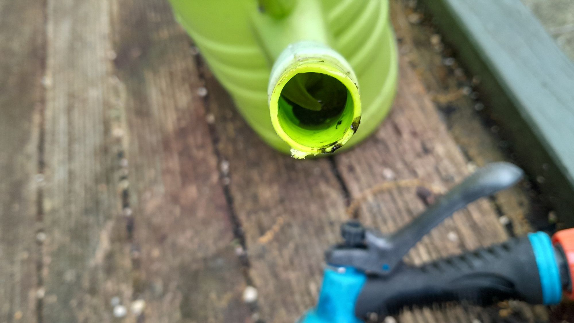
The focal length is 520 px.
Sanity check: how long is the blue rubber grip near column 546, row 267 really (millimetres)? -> roughly 36 mm
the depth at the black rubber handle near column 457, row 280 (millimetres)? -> roughly 266 mm
